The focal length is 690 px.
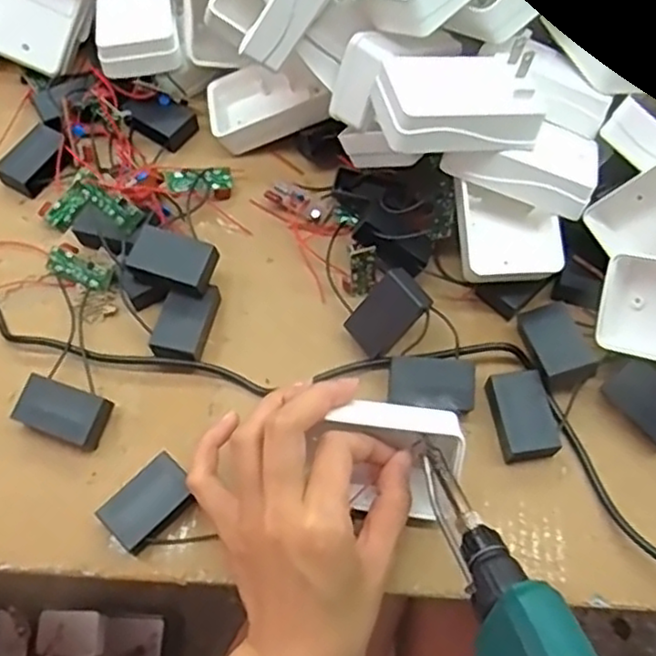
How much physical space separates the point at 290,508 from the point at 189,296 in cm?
15.9

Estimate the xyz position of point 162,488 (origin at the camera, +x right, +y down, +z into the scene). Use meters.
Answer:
(-0.089, 0.087, 0.374)

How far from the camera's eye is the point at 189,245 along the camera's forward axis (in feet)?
1.352

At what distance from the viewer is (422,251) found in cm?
43.7

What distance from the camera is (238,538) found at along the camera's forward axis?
33.8cm

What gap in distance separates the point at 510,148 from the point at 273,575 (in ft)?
0.860

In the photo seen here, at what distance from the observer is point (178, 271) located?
0.408 metres

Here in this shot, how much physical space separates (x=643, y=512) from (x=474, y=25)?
287 millimetres

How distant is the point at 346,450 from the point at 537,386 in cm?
12.9

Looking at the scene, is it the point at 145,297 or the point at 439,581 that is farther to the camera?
the point at 145,297

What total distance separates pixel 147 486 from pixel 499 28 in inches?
12.74

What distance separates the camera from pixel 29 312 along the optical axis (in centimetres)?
43.3

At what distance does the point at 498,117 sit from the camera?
0.377 metres

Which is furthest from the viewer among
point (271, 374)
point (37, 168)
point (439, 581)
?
point (37, 168)

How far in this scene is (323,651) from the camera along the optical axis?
319 mm

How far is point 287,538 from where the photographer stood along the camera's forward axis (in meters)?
0.314

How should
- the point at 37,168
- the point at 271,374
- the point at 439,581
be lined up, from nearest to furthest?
the point at 439,581 < the point at 271,374 < the point at 37,168

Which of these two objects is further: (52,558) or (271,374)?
(271,374)

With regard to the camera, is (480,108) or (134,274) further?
(134,274)

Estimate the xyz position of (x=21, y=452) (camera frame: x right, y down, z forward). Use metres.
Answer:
(-0.176, 0.071, 0.397)

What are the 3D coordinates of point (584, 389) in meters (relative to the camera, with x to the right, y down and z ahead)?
(0.151, 0.036, 0.409)

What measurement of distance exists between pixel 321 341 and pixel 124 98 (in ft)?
0.741

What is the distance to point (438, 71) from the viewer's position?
386mm
